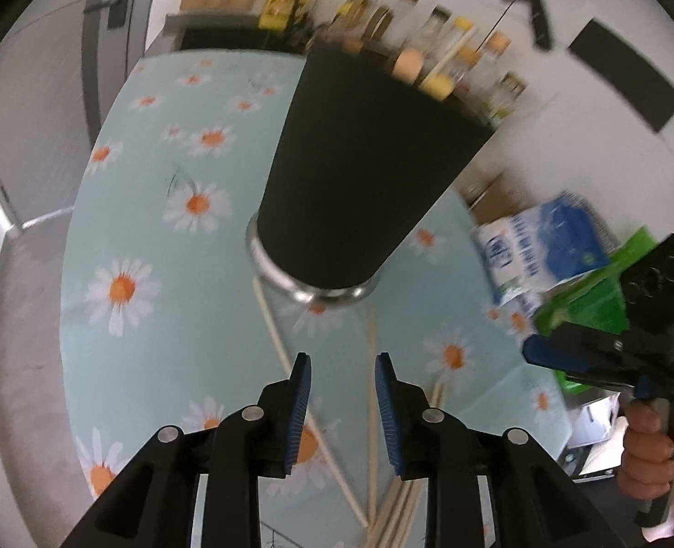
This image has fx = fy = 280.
1. Depth-wise, the spot at pixel <136, 188> or the spot at pixel <559, 204>: which comes first?
The spot at pixel <136, 188>.
2. Estimate the distance from the camera to the spot at pixel <466, 200>.
~14.6 inches.
3. depth check: the spot at pixel <248, 438> vs the spot at pixel <140, 246>, which is farther
The spot at pixel <140, 246>.
4. What distance separates the spot at pixel <113, 196> from the camera?
~7.6 inches.
